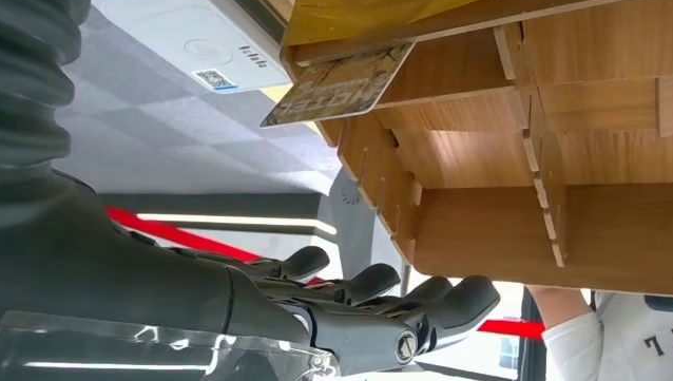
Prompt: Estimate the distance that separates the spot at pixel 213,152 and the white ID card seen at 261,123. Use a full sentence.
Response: I don't see the white ID card anywhere in the frame.

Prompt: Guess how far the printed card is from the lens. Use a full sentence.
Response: The estimated depth of the printed card from the camera is 0.17m.

